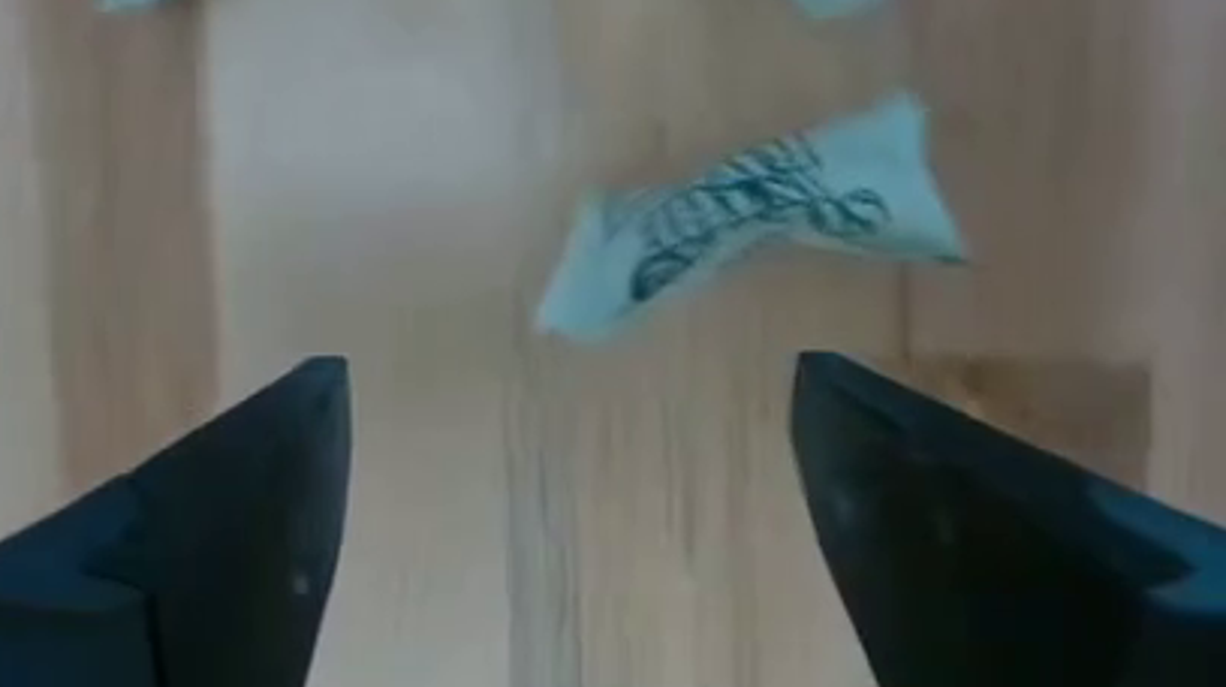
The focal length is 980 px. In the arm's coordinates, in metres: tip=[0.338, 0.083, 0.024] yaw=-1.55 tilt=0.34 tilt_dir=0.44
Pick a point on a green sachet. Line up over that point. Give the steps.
Green sachet: pixel (835, 191)
Spot straight below the gripper: (593, 357)
Offset right in the picture ≈ 0.031 m
Offset up in the picture ≈ 0.023 m
Picture right, in the arm's axes = (cos(yaw), sin(yaw)) = (cos(-1.55), sin(-1.55)) = (0.021, -1.000)
Picture up, in the arm's axes = (-sin(yaw), cos(yaw)) = (1.000, 0.021)
Move = offset right × picture right + offset up × picture up = 0.031 × (0.021, -1.000) + 0.023 × (1.000, 0.021) = (0.024, -0.031) m
Target = tip + move = (0.338, 0.083) + (0.024, -0.031) = (0.362, 0.052) m
Length of the move = √(0.024² + (-0.031)²) = 0.039 m
Lined up to begin with (within 0.02 m)? 0.039 ≥ 0.02, so no
